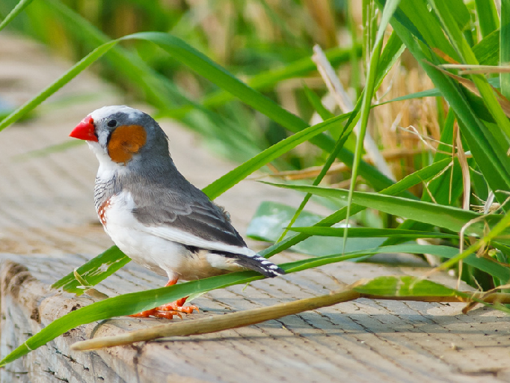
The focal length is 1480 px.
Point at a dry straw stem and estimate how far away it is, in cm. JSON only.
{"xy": [268, 315], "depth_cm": 60.5}
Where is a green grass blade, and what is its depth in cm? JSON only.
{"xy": [179, 292], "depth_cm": 59.6}
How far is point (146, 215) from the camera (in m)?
0.619
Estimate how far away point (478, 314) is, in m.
0.633
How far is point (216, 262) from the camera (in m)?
0.596
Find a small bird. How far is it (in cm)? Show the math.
Location: (158, 207)
Edge pixels: (88, 116), (214, 275)
Size in pixels = √((214 − 88)² + (275 − 116)²) = 203 px
True size ≈ 8.5 cm
Distance from the camera = focal length × true size ÷ size in pixels = 1480 × 8.5 ÷ 203 = 62.0 cm
